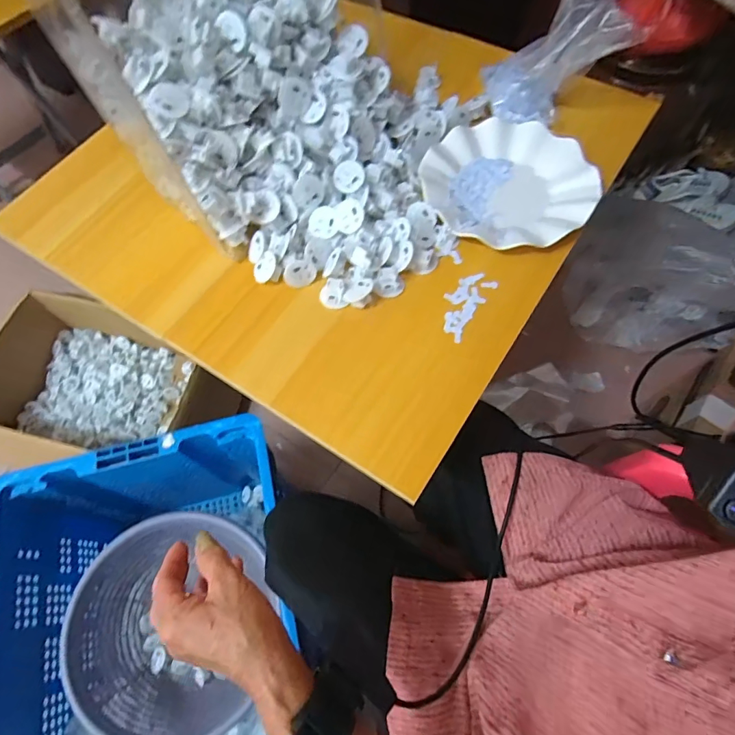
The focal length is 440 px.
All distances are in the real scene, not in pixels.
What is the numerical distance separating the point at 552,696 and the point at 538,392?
2.304ft

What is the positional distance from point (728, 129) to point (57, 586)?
164.5 cm

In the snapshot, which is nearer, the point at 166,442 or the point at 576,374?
the point at 166,442

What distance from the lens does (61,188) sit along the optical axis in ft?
1.77

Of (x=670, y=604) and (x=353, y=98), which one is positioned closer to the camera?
(x=670, y=604)

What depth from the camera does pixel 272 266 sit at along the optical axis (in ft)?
1.50

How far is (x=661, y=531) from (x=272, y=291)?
0.44 metres

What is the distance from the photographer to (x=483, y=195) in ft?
1.68

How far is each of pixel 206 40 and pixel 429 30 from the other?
1.336ft

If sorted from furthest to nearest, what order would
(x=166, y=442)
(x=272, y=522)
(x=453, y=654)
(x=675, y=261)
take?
(x=675, y=261) > (x=166, y=442) > (x=272, y=522) > (x=453, y=654)

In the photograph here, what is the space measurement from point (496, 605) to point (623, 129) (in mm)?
583

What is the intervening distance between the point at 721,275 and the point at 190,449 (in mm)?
901

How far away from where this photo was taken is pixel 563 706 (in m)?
0.30

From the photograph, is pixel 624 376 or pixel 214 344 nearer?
pixel 214 344

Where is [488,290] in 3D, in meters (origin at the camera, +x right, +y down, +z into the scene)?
(0.124, -0.078, 0.460)

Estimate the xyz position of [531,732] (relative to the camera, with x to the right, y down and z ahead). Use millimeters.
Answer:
(116, 260, 301)

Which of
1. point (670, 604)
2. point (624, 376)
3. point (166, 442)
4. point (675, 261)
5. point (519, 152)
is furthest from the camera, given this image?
point (624, 376)

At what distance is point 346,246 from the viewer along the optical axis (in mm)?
465

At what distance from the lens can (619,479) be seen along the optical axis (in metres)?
0.48

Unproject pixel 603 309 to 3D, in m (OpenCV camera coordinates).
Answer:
(0.546, -0.130, 1.038)

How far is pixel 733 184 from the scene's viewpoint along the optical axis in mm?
1157

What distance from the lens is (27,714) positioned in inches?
22.11

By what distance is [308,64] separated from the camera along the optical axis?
0.49 m
